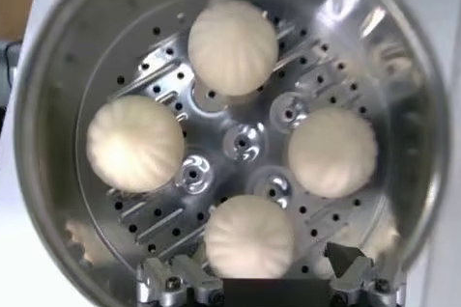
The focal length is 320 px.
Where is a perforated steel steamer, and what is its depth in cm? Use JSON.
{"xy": [355, 65], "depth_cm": 29.4}
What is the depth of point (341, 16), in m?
0.275
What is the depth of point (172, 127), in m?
0.247
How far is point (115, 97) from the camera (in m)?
0.278
